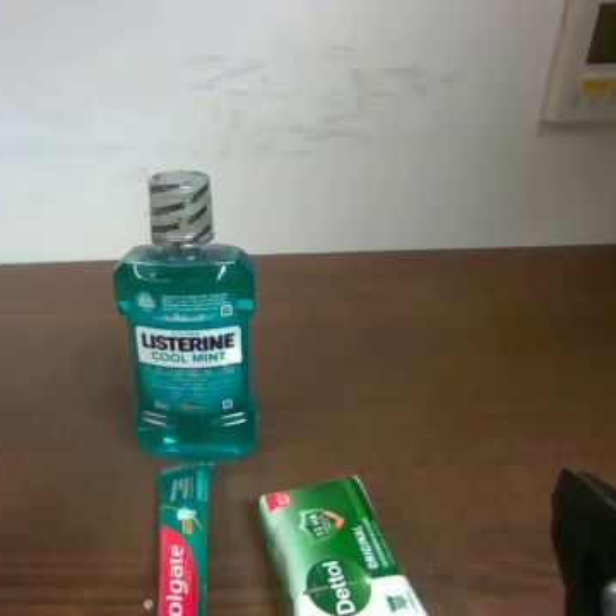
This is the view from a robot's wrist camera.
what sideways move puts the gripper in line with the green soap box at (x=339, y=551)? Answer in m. Should be 0.04 m to the right.
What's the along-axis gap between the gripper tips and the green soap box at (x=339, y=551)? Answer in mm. 112 mm in the pointing direction.
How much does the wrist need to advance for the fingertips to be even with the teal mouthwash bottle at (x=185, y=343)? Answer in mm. Something like 195 mm.
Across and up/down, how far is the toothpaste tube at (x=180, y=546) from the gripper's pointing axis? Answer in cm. To center the toothpaste tube at (x=180, y=546) on the tool axis, the gripper moves 3 cm to the left and 15 cm down.
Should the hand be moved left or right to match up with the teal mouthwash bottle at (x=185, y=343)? left
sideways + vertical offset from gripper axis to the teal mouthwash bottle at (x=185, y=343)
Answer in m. Move the gripper 0.03 m to the left and 0.07 m down.
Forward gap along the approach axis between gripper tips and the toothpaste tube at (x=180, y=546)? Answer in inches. 5 in more.
